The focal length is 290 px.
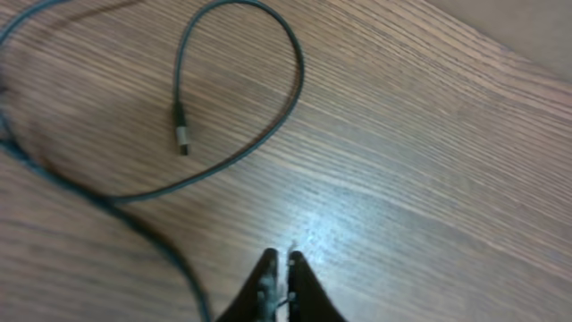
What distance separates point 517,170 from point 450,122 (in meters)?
0.068

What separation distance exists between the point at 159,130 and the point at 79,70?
0.061 m

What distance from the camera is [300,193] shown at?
0.193 meters

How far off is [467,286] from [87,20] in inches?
12.41

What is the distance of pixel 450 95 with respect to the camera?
22.7 cm

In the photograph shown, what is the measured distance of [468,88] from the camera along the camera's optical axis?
0.757ft

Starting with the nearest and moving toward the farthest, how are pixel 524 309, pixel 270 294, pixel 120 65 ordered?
pixel 270 294, pixel 120 65, pixel 524 309

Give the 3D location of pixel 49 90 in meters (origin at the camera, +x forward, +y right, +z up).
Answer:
(0.173, -0.143, 0.043)

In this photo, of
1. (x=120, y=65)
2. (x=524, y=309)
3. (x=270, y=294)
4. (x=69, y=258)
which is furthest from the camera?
(x=524, y=309)

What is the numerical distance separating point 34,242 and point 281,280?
14.3 centimetres

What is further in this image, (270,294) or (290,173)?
(290,173)

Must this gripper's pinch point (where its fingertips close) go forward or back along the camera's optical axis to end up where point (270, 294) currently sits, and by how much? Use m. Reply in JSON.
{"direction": "back", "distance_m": 0.028}

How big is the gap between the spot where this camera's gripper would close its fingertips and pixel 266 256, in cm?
1.3

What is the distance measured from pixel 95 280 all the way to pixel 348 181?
0.165 metres

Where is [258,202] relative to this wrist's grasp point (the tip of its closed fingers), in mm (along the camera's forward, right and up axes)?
(92, -17, 7)

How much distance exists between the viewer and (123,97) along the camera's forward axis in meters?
0.181

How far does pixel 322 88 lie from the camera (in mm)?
207

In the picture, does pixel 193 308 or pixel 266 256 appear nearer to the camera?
pixel 266 256

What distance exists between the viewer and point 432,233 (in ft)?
0.680

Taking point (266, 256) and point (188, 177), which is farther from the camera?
point (188, 177)

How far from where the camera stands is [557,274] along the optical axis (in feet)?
0.728

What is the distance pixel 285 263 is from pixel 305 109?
0.103 m

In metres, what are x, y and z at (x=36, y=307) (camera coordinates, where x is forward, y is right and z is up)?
(0.157, -0.137, -0.079)

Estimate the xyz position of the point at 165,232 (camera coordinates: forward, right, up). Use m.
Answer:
(0.174, -0.073, -0.042)

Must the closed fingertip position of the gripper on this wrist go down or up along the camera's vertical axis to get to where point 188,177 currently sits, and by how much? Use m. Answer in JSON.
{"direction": "up", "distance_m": 0.024}

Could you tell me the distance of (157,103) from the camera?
0.604 feet

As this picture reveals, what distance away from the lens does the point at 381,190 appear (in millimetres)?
204
